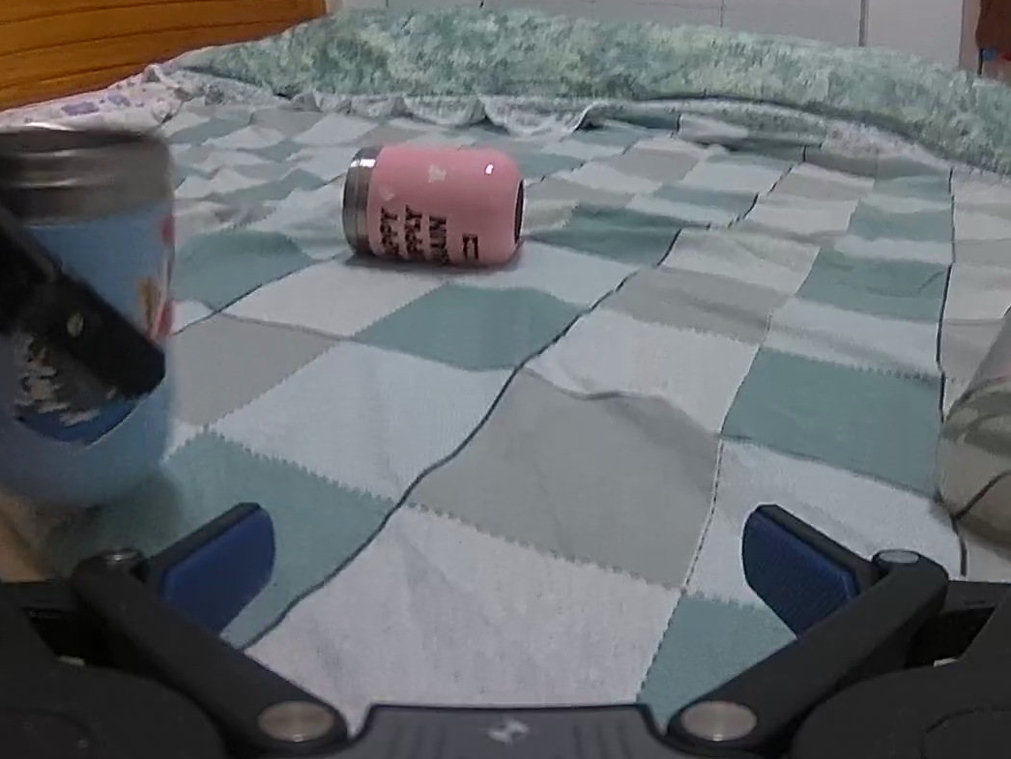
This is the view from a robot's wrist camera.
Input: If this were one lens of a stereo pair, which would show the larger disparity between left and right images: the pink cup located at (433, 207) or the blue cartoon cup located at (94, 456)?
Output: the blue cartoon cup
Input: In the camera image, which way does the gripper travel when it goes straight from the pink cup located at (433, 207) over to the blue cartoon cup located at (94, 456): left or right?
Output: left
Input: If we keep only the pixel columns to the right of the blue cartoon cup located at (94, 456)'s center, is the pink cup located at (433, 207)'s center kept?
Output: yes
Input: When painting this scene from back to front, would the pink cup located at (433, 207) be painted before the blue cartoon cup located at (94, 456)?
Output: yes
